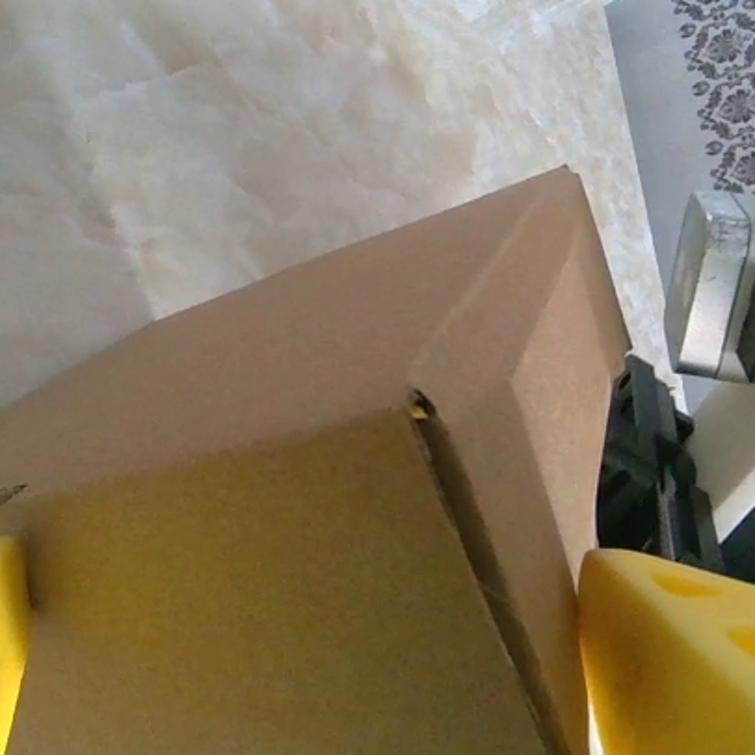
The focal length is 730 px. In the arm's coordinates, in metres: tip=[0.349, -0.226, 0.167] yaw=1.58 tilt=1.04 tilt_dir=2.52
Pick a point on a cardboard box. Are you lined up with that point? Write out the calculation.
Cardboard box: pixel (279, 564)
Where the gripper would land if lowered straight down: (304, 581)
Error right in the picture ≈ -0.016 m
Error up in the picture ≈ 0.002 m
Picture right, in the arm's axes = (cos(yaw), sin(yaw)) = (cos(1.58), sin(1.58)) = (-0.009, 1.000)
Picture up, in the arm's axes = (-sin(yaw), cos(yaw)) = (-1.000, -0.009)
Move = error right × picture right + error up × picture up = -0.016 × (-0.009, 1.000) + 0.002 × (-1.000, -0.009) = (-0.002, -0.016) m
Target = tip + move = (0.349, -0.226) + (-0.002, -0.016) = (0.347, -0.242) m
Length of the move = √((-0.002)² + (-0.016)²) = 0.016 m
Lined up (within 0.02 m)? 0.016 < 0.02, so yes
